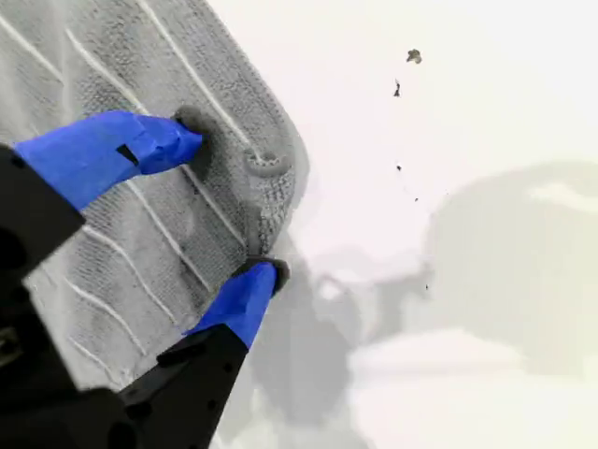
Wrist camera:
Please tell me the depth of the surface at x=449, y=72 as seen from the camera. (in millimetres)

approximately 114 millimetres

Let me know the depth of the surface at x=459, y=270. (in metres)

approximately 0.126 metres

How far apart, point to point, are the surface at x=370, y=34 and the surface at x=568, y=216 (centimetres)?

approximately 7.3 centimetres

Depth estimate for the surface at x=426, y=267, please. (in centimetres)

approximately 13.1 centimetres

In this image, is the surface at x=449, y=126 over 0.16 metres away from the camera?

nope

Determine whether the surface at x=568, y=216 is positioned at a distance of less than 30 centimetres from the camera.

yep

